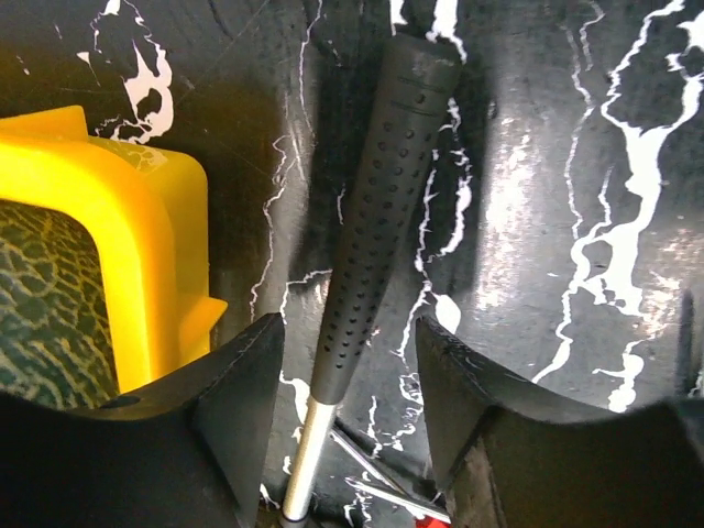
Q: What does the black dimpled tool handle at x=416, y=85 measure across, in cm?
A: 2 cm
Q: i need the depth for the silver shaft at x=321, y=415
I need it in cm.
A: 17 cm
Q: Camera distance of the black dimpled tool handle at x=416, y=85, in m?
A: 0.11 m
